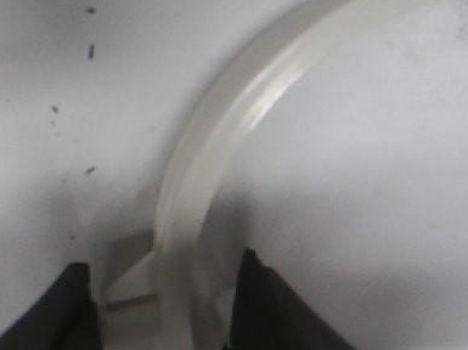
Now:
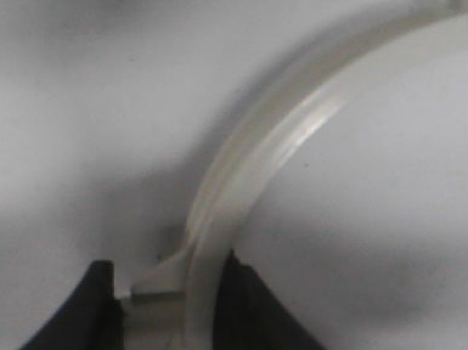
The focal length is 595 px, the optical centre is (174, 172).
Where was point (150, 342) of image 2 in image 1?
moved
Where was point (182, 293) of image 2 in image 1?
moved
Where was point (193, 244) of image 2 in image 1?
moved
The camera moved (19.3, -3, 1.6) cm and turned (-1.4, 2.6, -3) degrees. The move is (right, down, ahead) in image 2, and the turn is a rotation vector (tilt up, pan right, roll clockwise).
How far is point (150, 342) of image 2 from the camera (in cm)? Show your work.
Match in image 1: it moved, so can't triangulate
Estimated depth ≈ 12.6 cm
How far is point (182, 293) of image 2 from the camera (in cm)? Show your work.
Match in image 1: it moved, so can't triangulate
Estimated depth ≈ 12.4 cm
